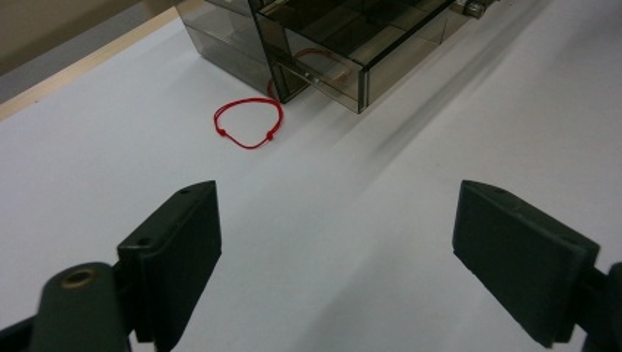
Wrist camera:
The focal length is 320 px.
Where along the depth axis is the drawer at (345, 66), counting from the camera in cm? 17.0 cm
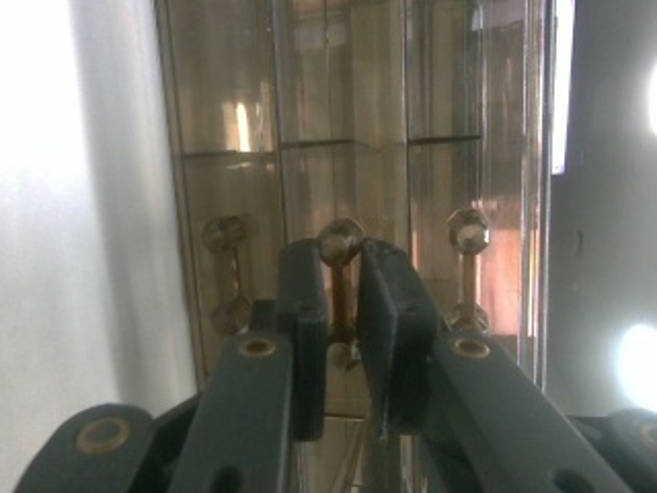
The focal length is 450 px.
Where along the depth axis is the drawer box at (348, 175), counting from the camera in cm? 10.6 cm
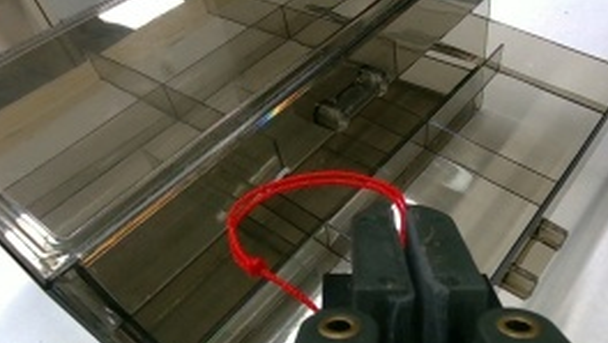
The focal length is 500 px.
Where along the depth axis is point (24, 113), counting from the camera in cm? 20.9 cm
